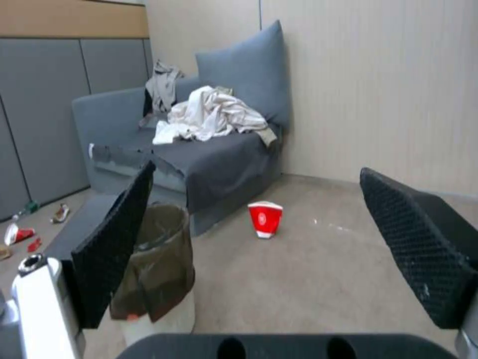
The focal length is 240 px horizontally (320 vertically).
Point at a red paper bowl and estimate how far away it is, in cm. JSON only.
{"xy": [266, 213], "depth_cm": 100.7}
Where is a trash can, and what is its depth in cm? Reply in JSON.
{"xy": [153, 298], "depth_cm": 55.5}
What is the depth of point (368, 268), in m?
0.786
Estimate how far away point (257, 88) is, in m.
1.404
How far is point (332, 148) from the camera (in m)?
1.375
